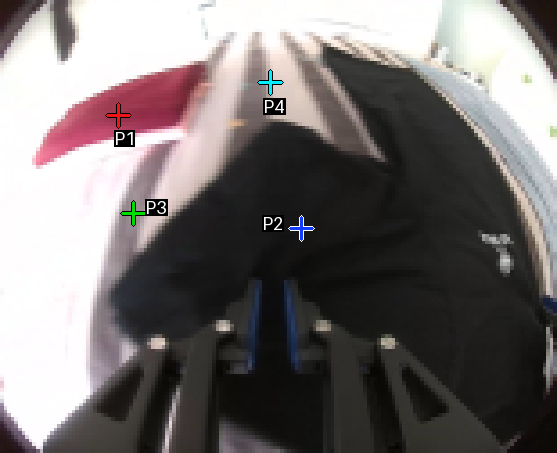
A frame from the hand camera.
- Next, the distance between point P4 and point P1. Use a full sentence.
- The straight-line distance between point P4 and point P1 is 0.215 m.
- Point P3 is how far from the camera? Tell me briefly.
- Point P3 appears at a camera distance of 0.145 m.
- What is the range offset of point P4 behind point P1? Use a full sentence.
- The difference in camera distance, point P4 minus point P1, is 0.096 m.
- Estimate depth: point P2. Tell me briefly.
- The scene depth at point P2 is 0.126 m.
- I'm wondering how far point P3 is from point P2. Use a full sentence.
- The straight-line distance between point P2 and point P3 is 0.132 m.
